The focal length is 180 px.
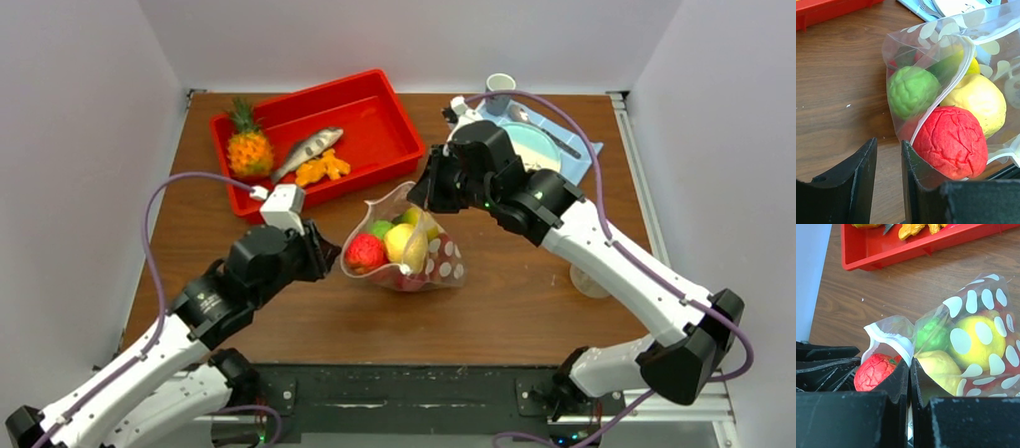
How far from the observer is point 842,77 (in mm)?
329

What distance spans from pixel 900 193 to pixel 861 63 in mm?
260

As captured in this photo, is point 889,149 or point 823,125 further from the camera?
point 889,149

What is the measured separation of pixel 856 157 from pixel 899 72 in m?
0.166

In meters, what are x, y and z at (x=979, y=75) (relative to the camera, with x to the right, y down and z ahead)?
(0.079, -0.040, 0.207)

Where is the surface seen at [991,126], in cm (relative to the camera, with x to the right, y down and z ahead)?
(8.7, 1.5, 19.4)

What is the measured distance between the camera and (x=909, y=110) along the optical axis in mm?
228

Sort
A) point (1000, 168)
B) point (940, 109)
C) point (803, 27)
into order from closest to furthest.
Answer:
point (940, 109) → point (803, 27) → point (1000, 168)

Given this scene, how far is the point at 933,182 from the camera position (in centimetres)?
6.9

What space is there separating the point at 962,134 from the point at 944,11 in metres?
0.434

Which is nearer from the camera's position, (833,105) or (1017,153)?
(1017,153)

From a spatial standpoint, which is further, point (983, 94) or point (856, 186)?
point (983, 94)

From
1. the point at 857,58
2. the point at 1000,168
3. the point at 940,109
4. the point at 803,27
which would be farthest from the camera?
the point at 1000,168

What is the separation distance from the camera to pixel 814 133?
28.8 centimetres

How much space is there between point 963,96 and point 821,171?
24.2 centimetres

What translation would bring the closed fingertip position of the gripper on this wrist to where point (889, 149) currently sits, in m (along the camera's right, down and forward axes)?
(-0.020, 0.046, 0.196)

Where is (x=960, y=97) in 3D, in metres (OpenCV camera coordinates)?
(0.054, -0.015, 0.193)

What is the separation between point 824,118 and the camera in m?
0.300

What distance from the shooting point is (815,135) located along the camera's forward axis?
0.288m

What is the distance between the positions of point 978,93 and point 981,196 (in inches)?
6.87

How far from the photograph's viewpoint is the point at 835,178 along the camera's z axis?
0.234 ft

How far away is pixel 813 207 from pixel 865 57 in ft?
1.140

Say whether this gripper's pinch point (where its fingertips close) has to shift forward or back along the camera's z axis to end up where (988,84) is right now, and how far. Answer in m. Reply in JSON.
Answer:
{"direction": "forward", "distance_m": 0.054}

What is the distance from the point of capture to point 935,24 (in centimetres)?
24.5

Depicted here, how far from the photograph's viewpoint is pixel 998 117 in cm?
19.4

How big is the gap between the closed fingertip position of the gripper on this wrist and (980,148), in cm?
7.6

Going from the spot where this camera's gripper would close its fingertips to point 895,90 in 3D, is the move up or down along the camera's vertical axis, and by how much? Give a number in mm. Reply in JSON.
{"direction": "up", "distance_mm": 54}
